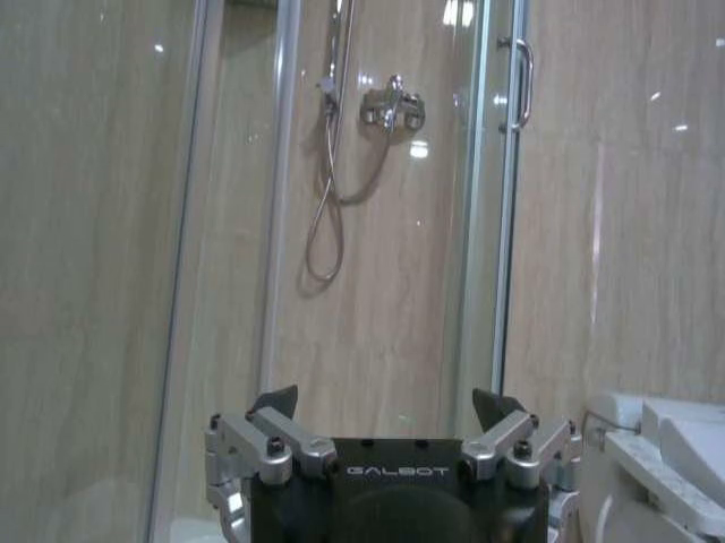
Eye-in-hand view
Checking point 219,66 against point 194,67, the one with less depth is point 194,67.
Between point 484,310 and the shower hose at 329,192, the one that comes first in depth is point 484,310.
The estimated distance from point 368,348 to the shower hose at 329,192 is 361 mm.
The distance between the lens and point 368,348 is 1047 mm.
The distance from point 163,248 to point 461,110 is 873 mm.
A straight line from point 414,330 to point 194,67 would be 765 mm long.
